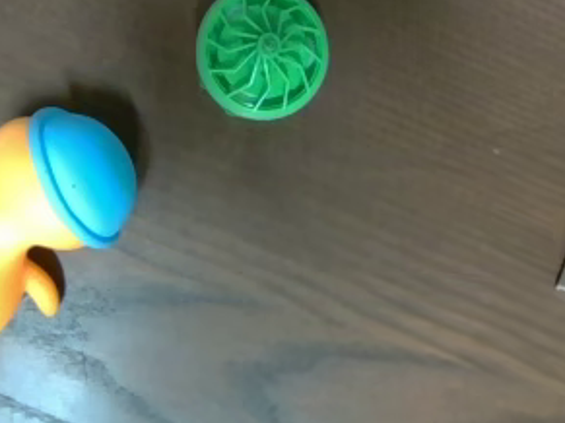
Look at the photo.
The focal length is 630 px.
Measured against the little green ridged wheel at (263, 45), the orange duck toy at (55, 202) falls to the left in the image.
If the robot picked up the little green ridged wheel at (263, 45), it would carry it to the blue cap at (80, 158) by moving it to the left in the frame.
In this shot, the vertical image direction of the orange duck toy at (55, 202) with respect to the little green ridged wheel at (263, 45) is down.
Vertical direction in the photo, the little green ridged wheel at (263, 45) to the blue cap at (80, 158): down.
